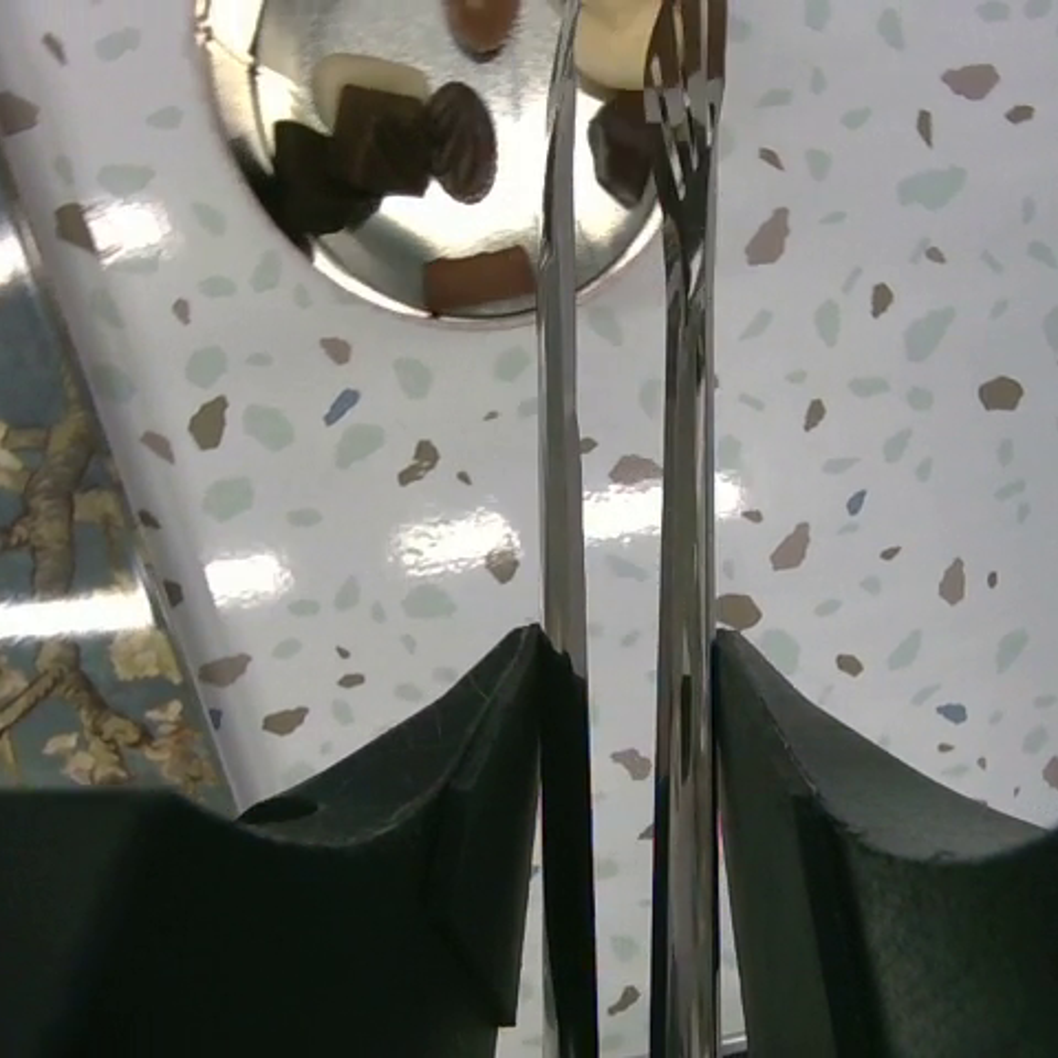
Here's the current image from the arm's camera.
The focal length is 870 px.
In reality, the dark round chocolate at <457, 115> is 2.0 centimeters wide.
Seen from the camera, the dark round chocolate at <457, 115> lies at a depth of 26.4 centimeters.
